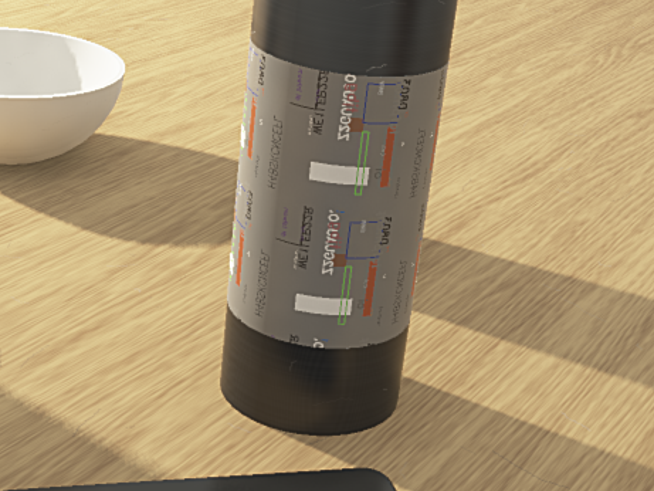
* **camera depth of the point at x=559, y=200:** 0.84 m
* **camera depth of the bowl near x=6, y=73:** 0.86 m
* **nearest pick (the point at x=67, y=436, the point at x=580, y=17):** The point at x=67, y=436
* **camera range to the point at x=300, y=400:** 0.56 m
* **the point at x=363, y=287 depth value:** 0.55 m
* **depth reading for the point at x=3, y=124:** 0.76 m
